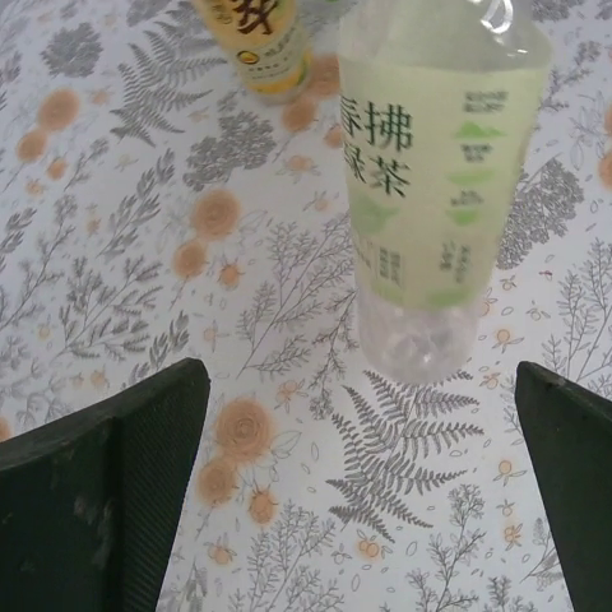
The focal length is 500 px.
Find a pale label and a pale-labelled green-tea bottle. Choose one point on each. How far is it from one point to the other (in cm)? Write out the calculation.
Pale label: pixel (437, 139), depth ≈ 13.4 cm
Pale-labelled green-tea bottle: pixel (443, 77), depth ≈ 12.1 cm
Gap in the image plane ≈ 1.1 cm
Depth gap = 13.4 − 12.1 = 1.3 cm
Distance = √(gap in the image plane² + depth gap²) = √(1.1² + 1.3²) = 1.7 cm
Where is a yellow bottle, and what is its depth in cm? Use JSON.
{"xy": [264, 38], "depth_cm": 33.8}
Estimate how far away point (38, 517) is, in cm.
7.3
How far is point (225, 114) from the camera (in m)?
0.42
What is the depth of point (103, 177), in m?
0.43
